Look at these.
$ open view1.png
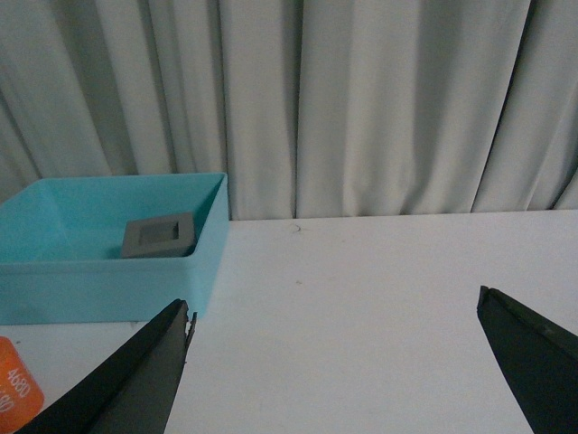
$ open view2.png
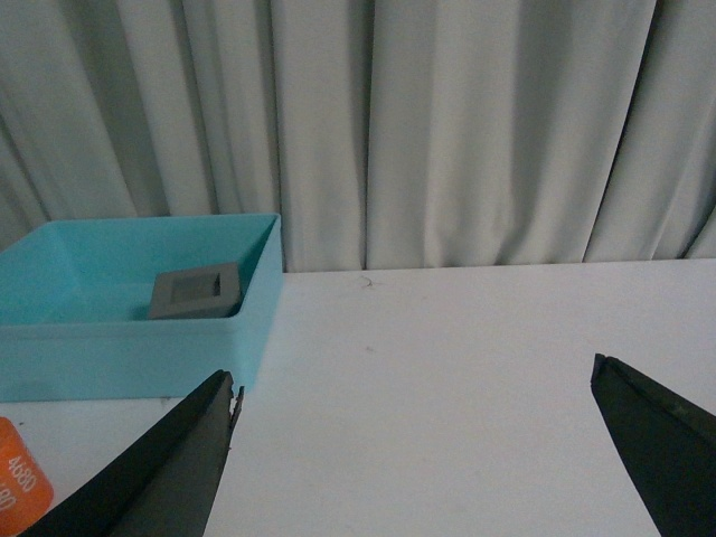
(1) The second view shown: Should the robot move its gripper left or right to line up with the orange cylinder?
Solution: left
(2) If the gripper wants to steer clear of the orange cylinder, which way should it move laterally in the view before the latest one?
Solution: right
